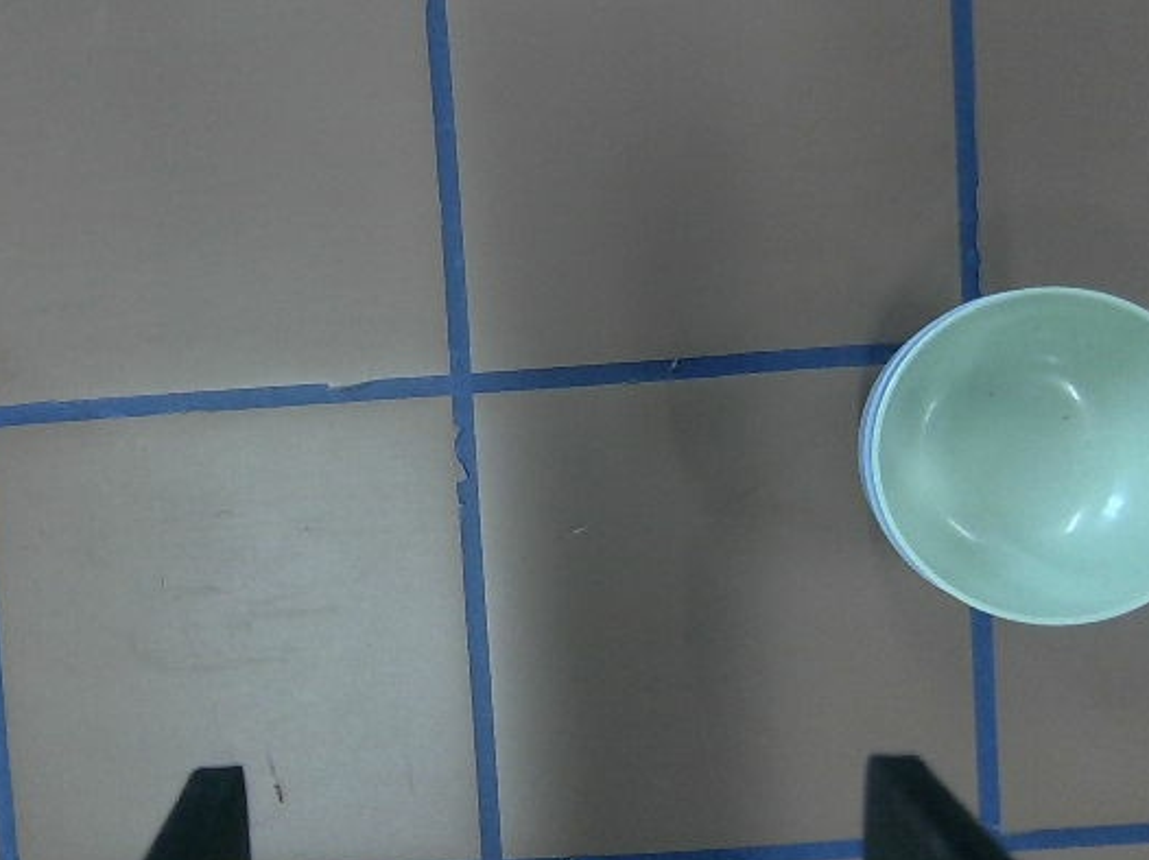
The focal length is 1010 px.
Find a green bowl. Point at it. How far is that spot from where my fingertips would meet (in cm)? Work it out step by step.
Where the fingertips would meet: at (549, 784), depth ≈ 16.0 cm
Green bowl: at (1012, 437), depth ≈ 46.8 cm
Forward = object depth - fingertip depth = 46.8 - 16.0 = 30.8 cm
Right of the fingertips ≈ 23.8 cm
Down from the fingertips ≈ -5.0 cm
Straight-line distance = √(forward² + right² + down²) = √(30.8² + 23.8² + (-5.0)²) = 39.2 cm
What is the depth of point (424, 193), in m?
0.478
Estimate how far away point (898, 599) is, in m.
0.483
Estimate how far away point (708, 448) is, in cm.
48.0
